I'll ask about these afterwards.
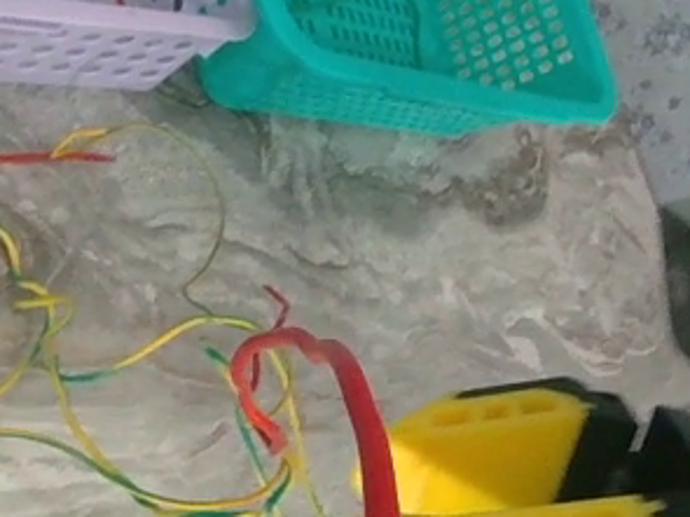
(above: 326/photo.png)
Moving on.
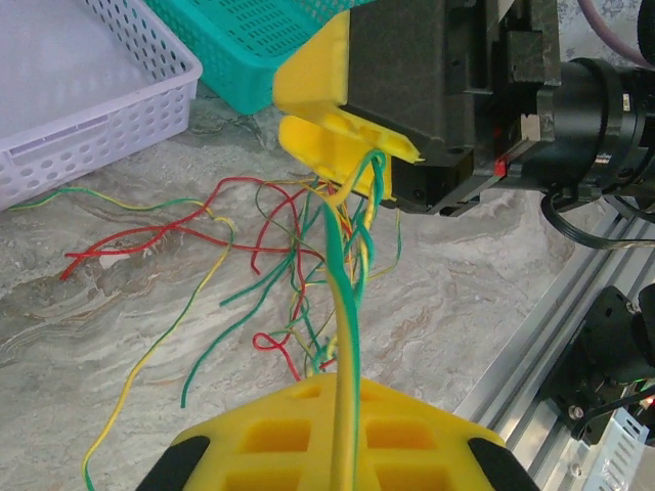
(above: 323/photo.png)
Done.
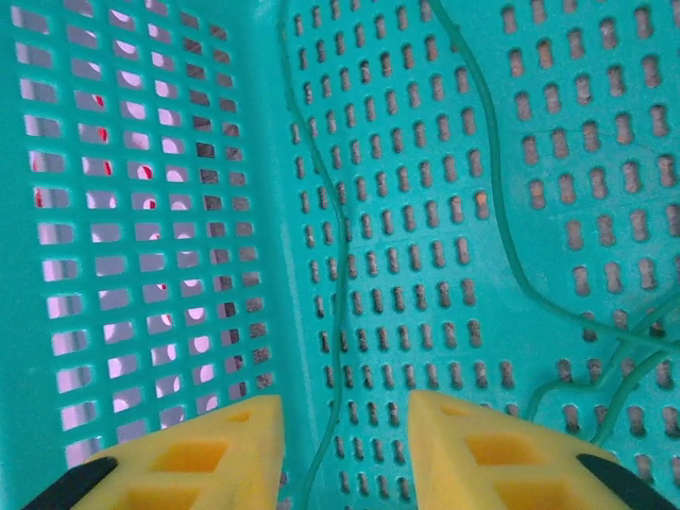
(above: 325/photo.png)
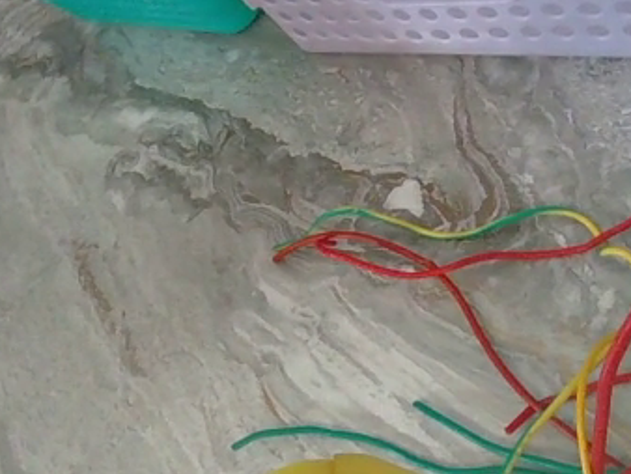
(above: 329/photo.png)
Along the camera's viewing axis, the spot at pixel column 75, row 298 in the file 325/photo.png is 12 cm out.
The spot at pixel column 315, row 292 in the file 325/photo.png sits 18 cm from the camera.
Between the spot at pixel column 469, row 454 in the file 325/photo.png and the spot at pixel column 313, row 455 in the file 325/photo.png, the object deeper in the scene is the spot at pixel column 313, row 455 in the file 325/photo.png.
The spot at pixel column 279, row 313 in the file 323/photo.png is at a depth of 35 cm.
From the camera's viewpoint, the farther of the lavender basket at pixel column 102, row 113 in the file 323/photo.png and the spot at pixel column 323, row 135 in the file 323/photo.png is the lavender basket at pixel column 102, row 113 in the file 323/photo.png.
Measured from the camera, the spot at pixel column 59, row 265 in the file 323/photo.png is 31 cm away.
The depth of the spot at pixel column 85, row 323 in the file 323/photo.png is 30 cm.
